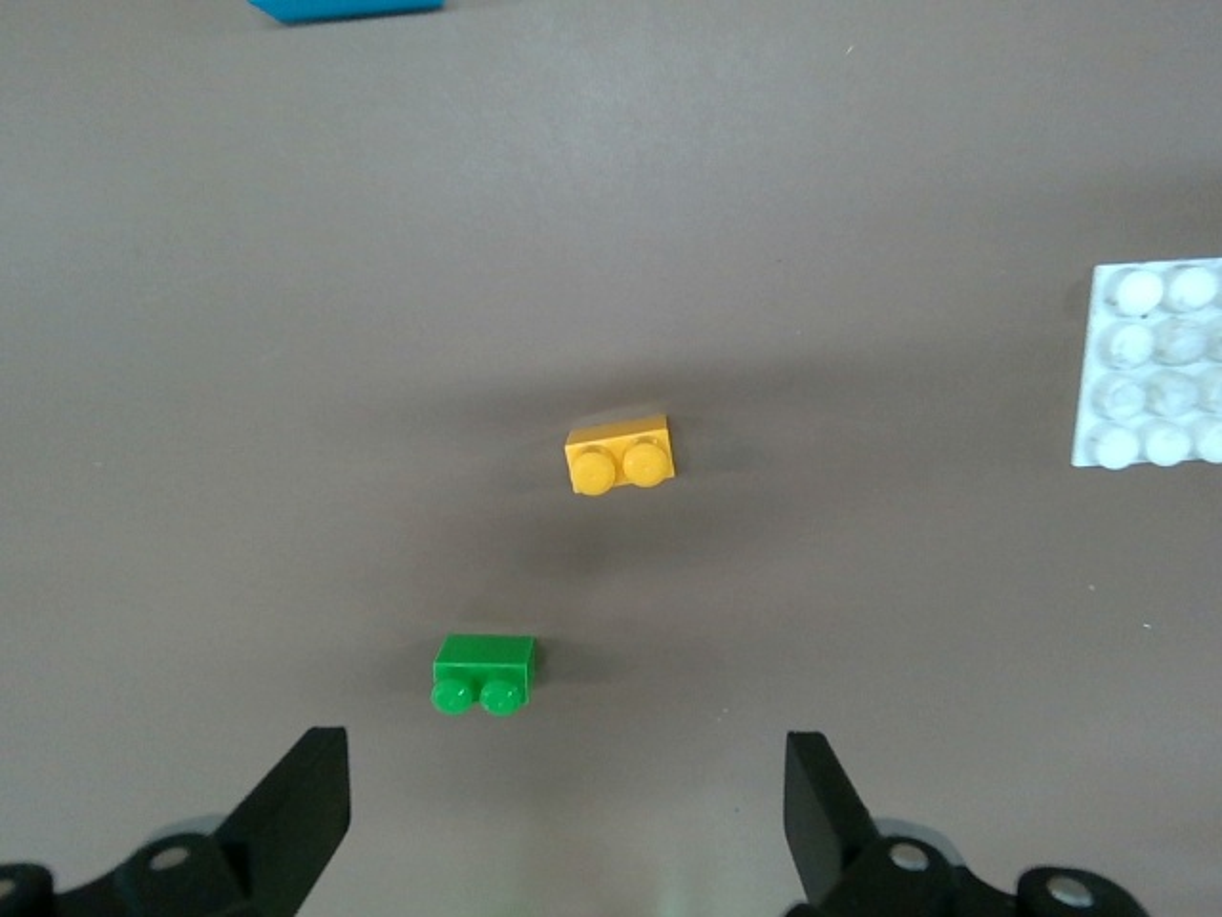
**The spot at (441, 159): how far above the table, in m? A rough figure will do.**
Its height is 0.00 m.

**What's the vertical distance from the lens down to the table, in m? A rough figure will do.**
The camera is at 0.46 m.

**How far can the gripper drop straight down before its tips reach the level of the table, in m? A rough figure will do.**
The tips are 0.32 m up.

